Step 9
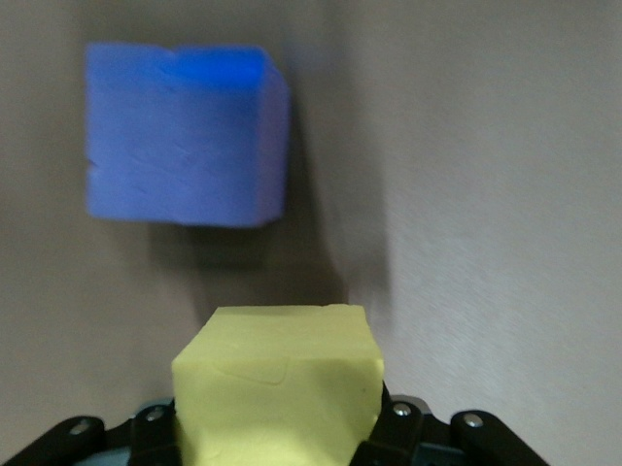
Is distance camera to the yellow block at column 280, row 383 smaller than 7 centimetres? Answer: no
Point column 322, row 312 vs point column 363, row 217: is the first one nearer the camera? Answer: yes
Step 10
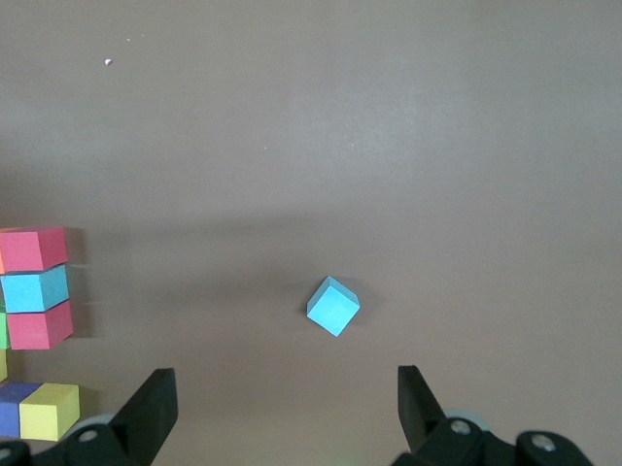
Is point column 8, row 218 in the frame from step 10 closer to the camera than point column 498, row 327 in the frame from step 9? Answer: no
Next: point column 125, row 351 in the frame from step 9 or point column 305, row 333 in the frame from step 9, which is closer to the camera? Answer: point column 305, row 333 in the frame from step 9
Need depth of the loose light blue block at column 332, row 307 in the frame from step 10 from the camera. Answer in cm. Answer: 57.4 centimetres
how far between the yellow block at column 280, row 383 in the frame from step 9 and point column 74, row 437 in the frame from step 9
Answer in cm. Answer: 5.6 centimetres
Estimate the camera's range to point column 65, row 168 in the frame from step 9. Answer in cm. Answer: 18.7 centimetres
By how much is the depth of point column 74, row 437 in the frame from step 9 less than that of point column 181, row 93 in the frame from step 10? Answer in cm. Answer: 48.0 centimetres
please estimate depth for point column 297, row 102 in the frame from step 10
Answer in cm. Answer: 58.1 centimetres
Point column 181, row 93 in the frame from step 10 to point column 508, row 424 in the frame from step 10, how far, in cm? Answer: 79.2 centimetres
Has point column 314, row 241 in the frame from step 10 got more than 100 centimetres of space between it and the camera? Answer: no
